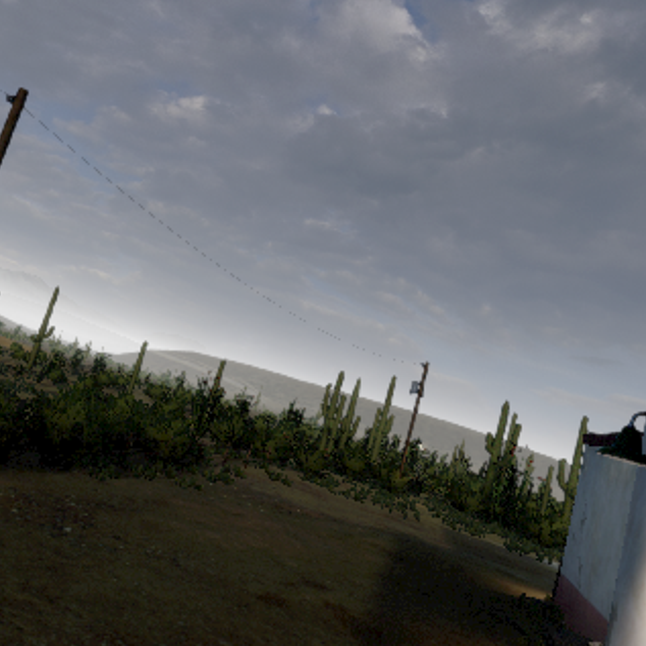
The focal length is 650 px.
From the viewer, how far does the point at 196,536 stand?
12699mm

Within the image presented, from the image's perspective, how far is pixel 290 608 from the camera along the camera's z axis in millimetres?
10299

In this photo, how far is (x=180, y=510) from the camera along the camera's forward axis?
14896 millimetres

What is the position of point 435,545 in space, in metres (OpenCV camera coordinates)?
(3.45, 7.21, 23.03)

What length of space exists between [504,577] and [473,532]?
13153 millimetres

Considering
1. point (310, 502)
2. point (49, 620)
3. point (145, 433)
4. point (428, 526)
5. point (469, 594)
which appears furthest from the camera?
point (428, 526)

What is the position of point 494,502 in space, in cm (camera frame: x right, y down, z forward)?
(1013, 1087, 4342)

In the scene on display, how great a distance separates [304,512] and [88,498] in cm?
874

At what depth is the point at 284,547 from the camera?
1419 centimetres

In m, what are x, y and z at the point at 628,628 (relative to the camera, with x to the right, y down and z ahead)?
(2.72, 2.75, 6.70)

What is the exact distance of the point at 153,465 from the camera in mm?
20131

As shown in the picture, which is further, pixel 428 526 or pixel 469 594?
pixel 428 526

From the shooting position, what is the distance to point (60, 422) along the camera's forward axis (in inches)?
610

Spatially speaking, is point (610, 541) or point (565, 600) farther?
point (565, 600)

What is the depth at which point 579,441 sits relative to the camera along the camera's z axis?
60389mm

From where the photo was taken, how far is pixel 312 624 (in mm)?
9929

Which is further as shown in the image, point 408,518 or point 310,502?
point 408,518

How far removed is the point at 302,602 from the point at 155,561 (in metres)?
2.40

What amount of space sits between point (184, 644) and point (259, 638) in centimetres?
127

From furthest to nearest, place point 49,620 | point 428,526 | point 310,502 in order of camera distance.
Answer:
point 428,526 → point 310,502 → point 49,620

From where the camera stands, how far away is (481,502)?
144 ft

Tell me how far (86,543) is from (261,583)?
2.90 m

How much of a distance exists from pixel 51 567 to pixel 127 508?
5012 millimetres
